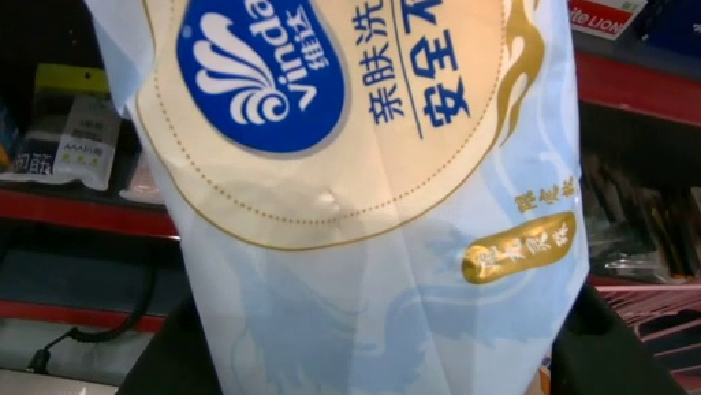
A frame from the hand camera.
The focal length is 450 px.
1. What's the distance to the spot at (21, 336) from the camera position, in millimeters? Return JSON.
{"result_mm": 999}
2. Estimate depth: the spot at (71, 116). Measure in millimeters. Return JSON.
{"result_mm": 691}
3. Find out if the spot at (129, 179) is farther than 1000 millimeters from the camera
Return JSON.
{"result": false}
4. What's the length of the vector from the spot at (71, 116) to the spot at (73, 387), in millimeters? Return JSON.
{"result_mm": 491}
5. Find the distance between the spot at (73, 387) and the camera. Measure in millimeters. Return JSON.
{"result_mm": 791}
